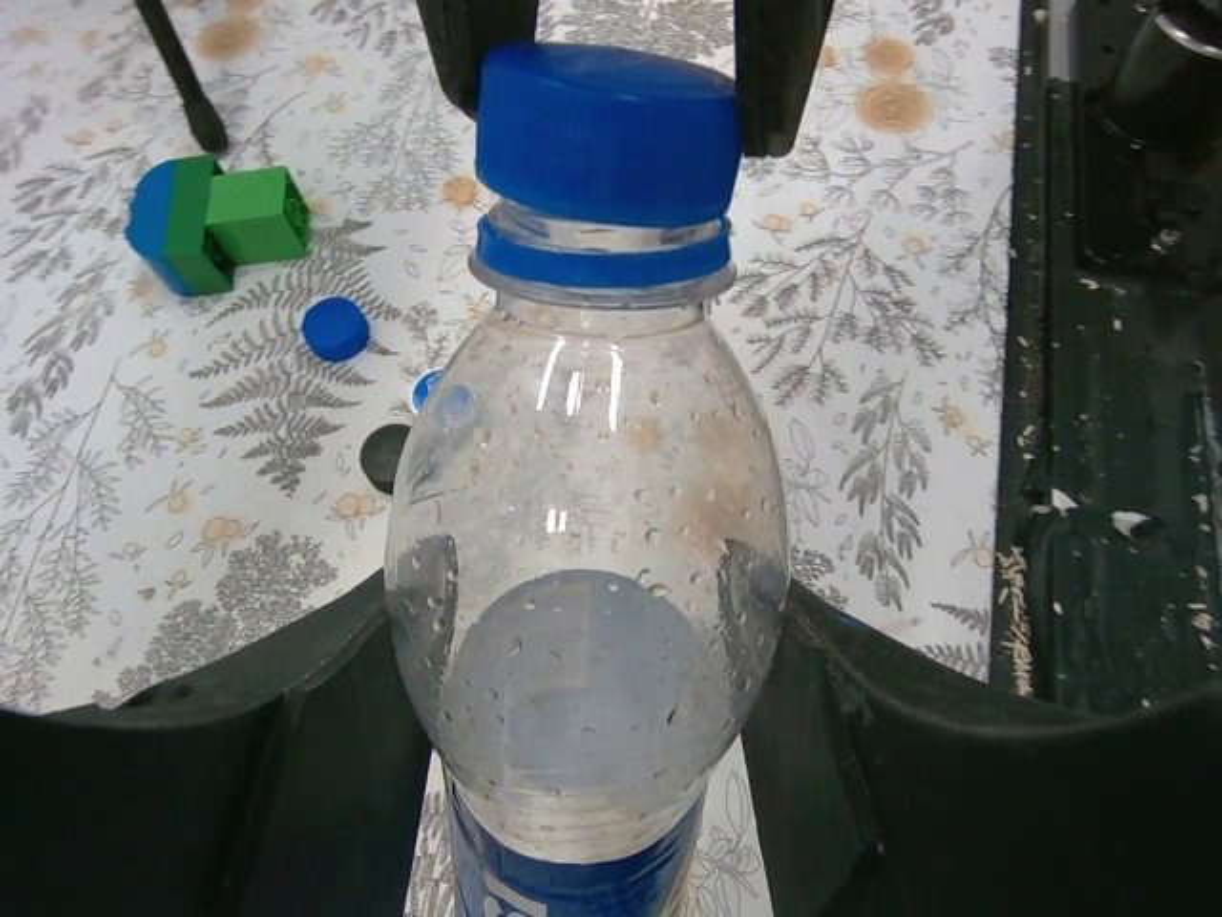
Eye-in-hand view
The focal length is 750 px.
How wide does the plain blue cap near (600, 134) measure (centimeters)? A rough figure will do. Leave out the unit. 3
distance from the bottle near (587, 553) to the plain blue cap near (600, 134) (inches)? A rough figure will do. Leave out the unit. 2
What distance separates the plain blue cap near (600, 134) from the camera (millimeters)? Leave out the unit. 72
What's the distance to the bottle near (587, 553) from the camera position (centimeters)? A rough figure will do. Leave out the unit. 9
